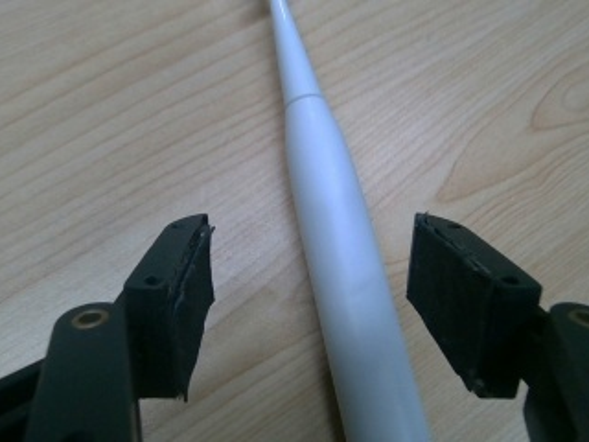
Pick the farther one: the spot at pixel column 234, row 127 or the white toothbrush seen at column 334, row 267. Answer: the spot at pixel column 234, row 127
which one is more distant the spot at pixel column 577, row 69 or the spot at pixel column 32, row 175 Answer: the spot at pixel column 577, row 69
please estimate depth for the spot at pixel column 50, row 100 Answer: 156 millimeters
